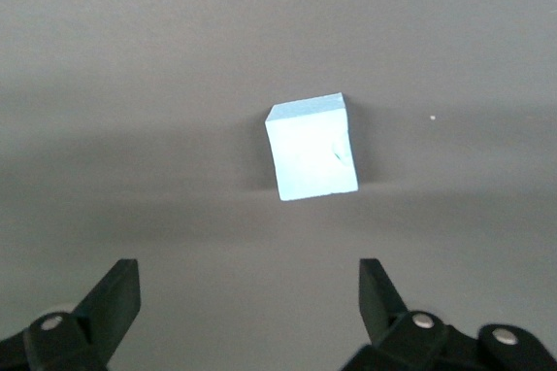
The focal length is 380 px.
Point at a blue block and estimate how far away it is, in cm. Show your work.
Location: (312, 149)
Edge pixels: (272, 154), (349, 141)
Size in pixels = sqrt((349 - 272)^2 + (154 - 141)^2) = 78 px
Real size ≈ 5.6 cm
Distance from the camera = focal length * real size / size in pixels = 380 * 5.6 / 78 = 27.3 cm
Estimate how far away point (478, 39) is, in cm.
28.4
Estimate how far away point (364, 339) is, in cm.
37.6
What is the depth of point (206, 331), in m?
0.395
